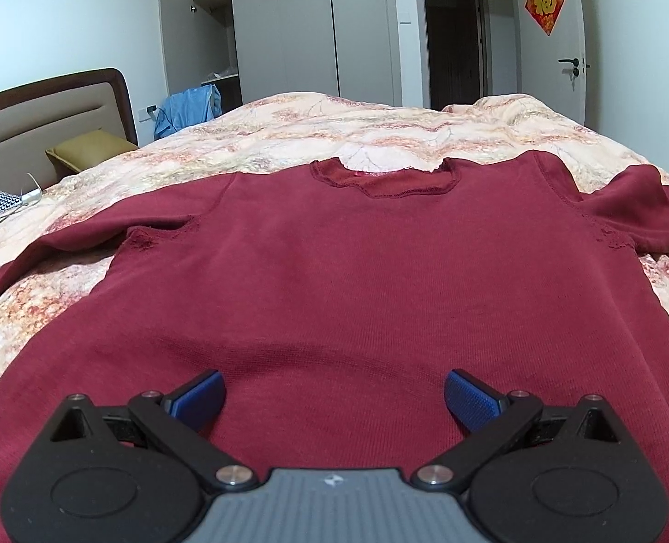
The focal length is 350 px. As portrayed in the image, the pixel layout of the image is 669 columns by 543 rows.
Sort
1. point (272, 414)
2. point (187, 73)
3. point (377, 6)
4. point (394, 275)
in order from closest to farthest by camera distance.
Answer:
point (272, 414) < point (394, 275) < point (377, 6) < point (187, 73)

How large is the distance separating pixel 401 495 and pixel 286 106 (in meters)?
1.492

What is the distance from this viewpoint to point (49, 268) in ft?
0.800

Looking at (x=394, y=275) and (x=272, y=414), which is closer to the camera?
(x=272, y=414)

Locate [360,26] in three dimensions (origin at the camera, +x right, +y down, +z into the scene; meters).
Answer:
(0.190, -1.914, 2.174)

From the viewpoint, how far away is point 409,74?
2.335 metres

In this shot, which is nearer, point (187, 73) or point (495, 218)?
point (495, 218)

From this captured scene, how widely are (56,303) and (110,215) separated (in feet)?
0.387

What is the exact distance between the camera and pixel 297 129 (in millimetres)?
882

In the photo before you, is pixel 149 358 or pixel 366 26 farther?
pixel 366 26

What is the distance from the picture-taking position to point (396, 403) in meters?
0.125

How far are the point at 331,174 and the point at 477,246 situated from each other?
0.214m

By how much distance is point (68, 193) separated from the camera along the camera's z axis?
1.959 ft

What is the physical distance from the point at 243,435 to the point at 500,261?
0.166 metres

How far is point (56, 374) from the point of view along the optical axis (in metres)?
0.129

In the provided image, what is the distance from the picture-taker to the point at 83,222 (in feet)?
0.847

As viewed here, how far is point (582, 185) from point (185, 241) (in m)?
0.463

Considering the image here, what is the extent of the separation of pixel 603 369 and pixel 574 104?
2289 millimetres

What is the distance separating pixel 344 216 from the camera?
26.1 cm

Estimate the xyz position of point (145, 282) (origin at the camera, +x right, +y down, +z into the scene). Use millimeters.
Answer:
(-124, 5, 201)

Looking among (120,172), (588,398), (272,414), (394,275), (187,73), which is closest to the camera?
(588,398)

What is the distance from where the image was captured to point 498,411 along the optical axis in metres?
0.089

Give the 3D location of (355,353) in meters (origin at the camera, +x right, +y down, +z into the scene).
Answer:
(0.009, 0.036, 0.147)
